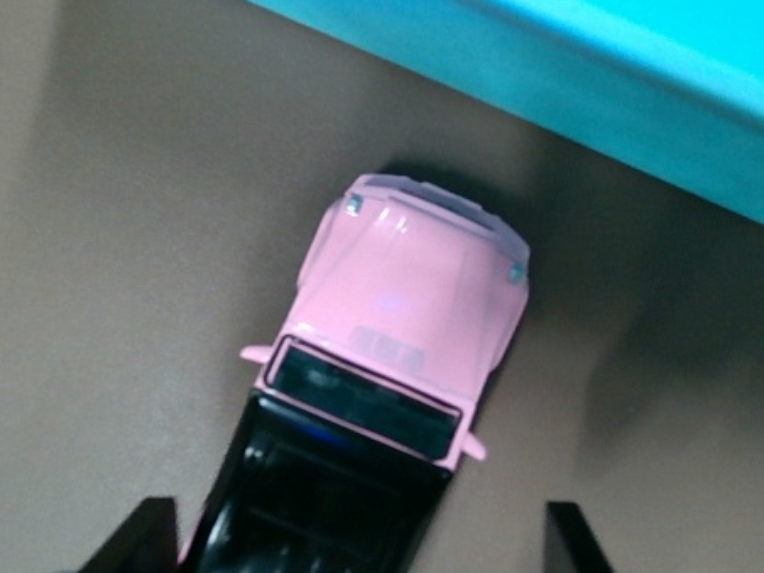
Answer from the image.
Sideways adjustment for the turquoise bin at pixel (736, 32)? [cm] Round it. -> Right by 9 centimetres
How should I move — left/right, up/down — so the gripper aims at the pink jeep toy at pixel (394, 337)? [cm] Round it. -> Right by 1 centimetre and up by 5 centimetres
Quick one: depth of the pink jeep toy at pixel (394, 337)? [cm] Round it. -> 14 centimetres
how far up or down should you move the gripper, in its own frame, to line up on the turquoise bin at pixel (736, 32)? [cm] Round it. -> Up by 12 centimetres
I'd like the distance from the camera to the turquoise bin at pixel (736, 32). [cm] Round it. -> 17 centimetres
